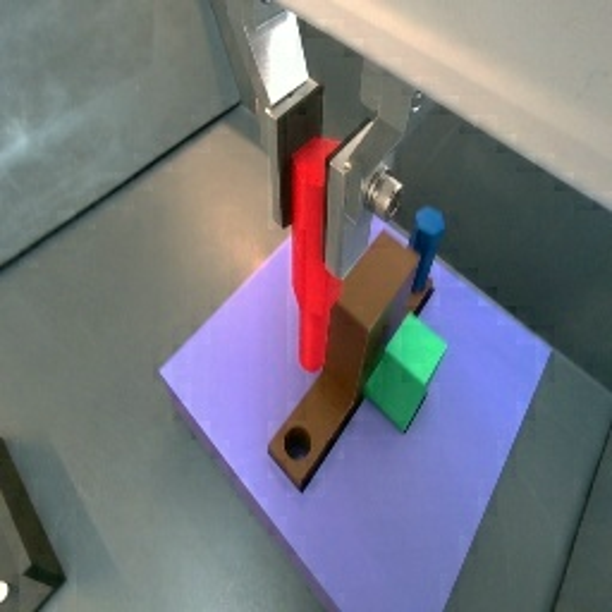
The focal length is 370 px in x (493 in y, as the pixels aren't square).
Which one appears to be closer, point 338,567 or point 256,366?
point 338,567

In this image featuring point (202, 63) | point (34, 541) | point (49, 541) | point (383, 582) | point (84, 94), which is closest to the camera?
point (383, 582)

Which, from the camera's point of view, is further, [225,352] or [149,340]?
[149,340]

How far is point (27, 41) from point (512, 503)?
0.60 meters

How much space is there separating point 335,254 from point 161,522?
0.783ft

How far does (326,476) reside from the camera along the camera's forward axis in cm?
25.8

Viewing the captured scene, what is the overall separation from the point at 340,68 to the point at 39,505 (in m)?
0.44

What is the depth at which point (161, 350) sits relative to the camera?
1.188 ft

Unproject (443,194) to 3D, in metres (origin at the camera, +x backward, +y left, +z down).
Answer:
(-0.400, -0.155, -0.090)

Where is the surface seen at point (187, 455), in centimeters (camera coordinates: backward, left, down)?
(-31.6, 9.5, 9.5)

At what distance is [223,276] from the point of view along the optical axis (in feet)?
1.33

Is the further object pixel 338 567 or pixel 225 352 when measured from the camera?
pixel 225 352

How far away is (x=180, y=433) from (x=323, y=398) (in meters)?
0.14

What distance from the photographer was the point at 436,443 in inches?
10.61

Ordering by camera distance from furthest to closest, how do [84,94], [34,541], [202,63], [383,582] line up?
[202,63]
[84,94]
[34,541]
[383,582]

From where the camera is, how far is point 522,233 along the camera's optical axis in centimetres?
35.5

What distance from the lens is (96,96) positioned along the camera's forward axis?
1.482 ft

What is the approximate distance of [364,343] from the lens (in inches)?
8.90

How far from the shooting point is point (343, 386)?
274 millimetres

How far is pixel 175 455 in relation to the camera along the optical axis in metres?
0.32

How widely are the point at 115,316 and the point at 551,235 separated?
0.42 meters

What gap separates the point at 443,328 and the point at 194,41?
0.45 meters

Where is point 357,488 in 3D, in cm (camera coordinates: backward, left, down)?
(-25.4, -4.0, 9.4)
